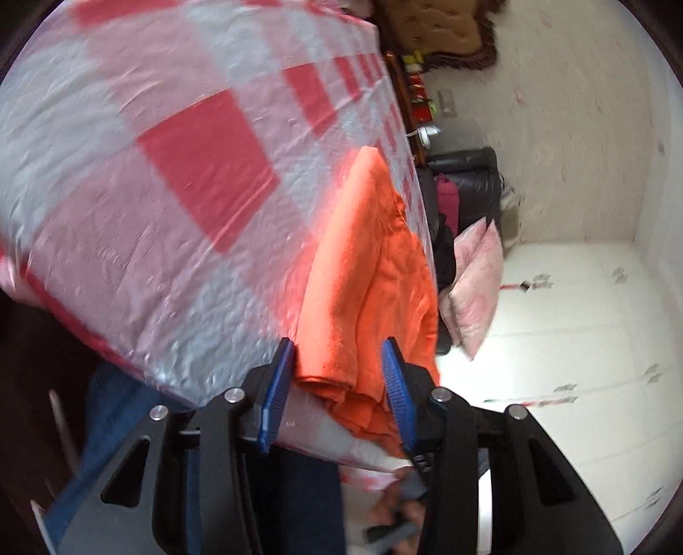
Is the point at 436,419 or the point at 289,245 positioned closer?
the point at 436,419

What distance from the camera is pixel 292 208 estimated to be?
131 millimetres

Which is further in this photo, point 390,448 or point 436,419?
point 390,448

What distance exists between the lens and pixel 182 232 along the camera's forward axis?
0.245 ft

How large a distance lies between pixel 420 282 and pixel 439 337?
1.051 meters

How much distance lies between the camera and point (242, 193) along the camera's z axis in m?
0.099

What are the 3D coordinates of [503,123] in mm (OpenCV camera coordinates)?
(958, -923, 1103)

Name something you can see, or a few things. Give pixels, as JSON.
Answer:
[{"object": "pants", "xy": [372, 273]}]

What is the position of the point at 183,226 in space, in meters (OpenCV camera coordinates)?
(-0.052, -0.018, 0.075)

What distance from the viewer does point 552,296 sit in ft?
4.134

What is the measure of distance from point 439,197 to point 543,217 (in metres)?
1.062

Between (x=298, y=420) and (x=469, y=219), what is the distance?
54.03 inches

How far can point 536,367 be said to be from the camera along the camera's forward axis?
104.6 cm

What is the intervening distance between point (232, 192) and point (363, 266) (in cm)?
9.9

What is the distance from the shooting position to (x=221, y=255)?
9.0 cm

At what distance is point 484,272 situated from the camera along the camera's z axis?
1.067 m

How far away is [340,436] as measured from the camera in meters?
0.169
